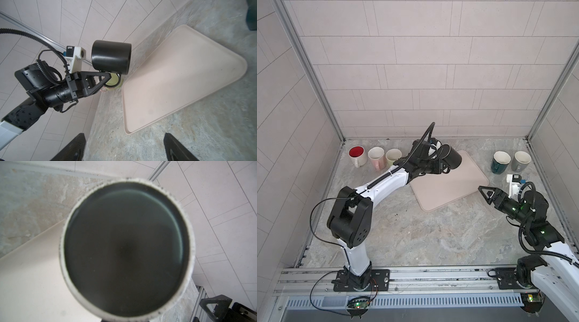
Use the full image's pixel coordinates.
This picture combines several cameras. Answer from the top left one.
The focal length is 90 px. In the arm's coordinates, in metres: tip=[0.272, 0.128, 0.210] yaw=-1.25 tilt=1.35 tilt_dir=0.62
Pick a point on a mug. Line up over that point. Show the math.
Mug: pixel (111, 57)
Where the gripper would land: (199, 154)
Gap right in the image ~ -0.038 m
Gap up in the image ~ 0.189 m
Image right, in the arm's axes = (cos(yaw), sin(yaw)) = (cos(-1.25), sin(-1.25)) = (0.315, -0.949)
Image up, in the arm's axes = (-sin(yaw), cos(yaw)) = (0.949, 0.315)
Move = gap right * image right + gap up * image up = -0.038 * (0.315, -0.949) + 0.189 * (0.949, 0.315) = (0.167, 0.096) m
Goal = tip + move = (0.272, 0.128) + (0.167, 0.096) = (0.439, 0.224) m
Length of the move = sqrt(0.167**2 + 0.096**2) = 0.193 m
Lined up already (within 0.02 m)? 0.193 >= 0.02, so no
